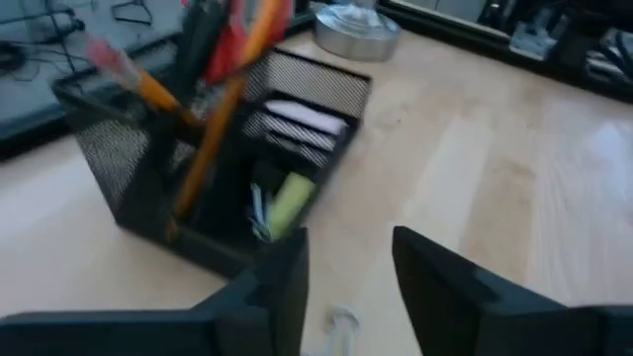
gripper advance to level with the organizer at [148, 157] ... 0.05 metres.
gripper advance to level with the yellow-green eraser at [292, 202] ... 0.11 metres.
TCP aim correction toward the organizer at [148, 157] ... 0.09 metres left and 0.01 metres up.
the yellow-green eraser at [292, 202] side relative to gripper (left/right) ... Left.
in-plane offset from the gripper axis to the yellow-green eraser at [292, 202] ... 0.03 metres left and 0.03 metres down.
